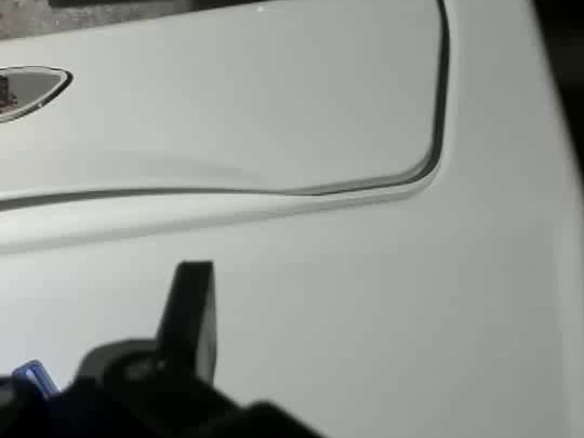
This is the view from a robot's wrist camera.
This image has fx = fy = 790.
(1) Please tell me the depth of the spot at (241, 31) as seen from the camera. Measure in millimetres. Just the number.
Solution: 477
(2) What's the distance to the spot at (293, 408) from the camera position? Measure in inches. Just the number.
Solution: 18.3
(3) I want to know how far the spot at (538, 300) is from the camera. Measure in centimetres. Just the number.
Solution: 45.4
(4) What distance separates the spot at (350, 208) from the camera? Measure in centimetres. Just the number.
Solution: 44.7
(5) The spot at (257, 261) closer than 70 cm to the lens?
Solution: yes
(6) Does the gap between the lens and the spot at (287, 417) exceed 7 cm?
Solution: yes
